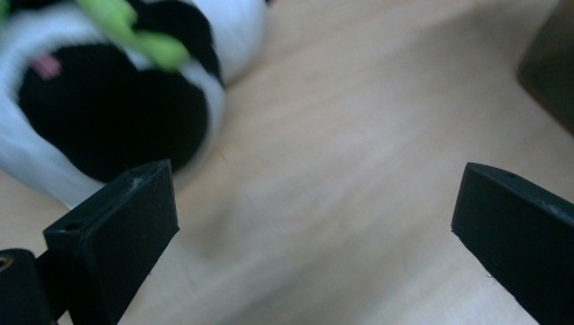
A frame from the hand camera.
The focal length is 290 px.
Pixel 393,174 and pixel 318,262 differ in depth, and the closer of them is pixel 318,262.
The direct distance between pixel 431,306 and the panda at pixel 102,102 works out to 208 mm.
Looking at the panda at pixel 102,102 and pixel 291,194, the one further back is pixel 291,194.
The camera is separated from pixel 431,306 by 166 mm.
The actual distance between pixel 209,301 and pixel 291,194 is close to 84 mm.
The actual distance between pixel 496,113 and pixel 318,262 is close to 186 mm.
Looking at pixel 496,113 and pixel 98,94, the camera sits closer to pixel 98,94.
